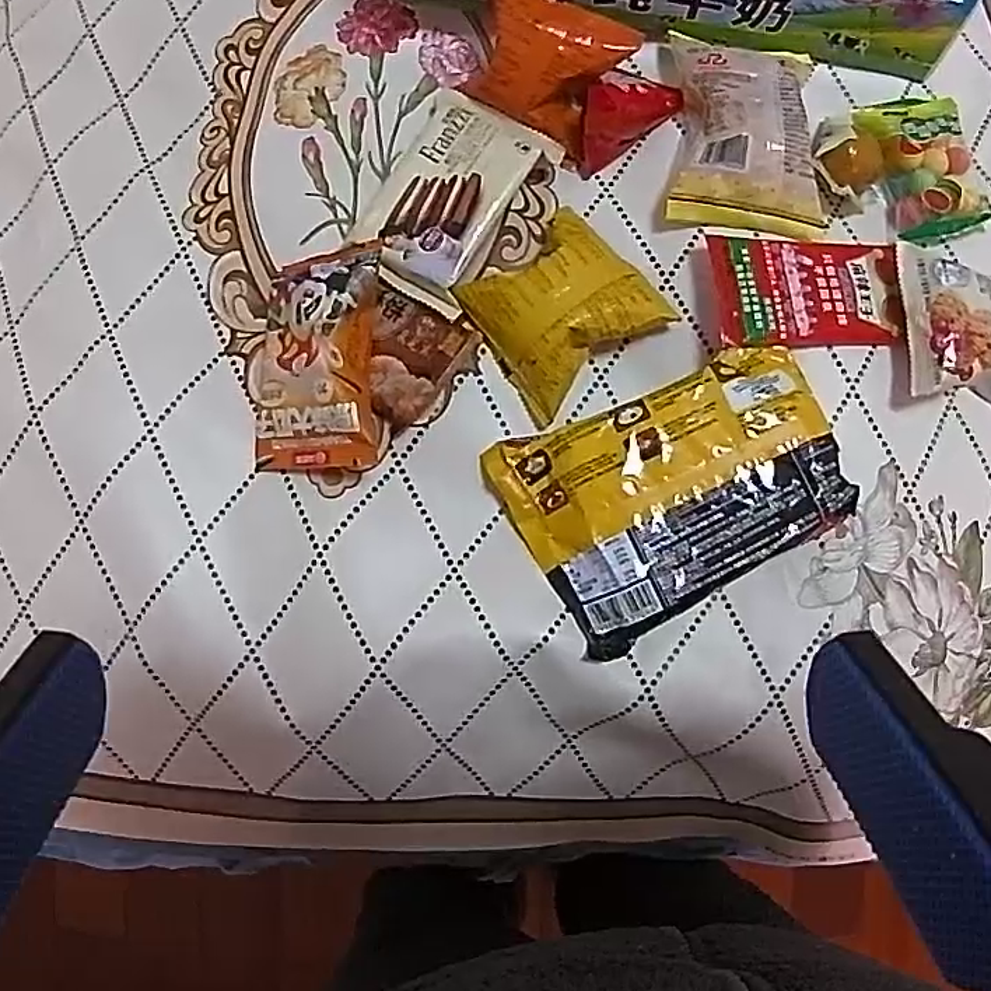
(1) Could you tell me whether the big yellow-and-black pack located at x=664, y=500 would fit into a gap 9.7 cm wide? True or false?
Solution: false
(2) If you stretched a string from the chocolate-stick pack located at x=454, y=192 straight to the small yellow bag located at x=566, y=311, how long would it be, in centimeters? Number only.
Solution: 13.5
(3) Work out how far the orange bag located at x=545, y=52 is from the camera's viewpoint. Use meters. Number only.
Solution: 0.653
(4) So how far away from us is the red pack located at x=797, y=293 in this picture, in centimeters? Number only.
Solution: 64.4
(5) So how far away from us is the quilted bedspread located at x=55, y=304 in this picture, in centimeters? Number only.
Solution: 69.0
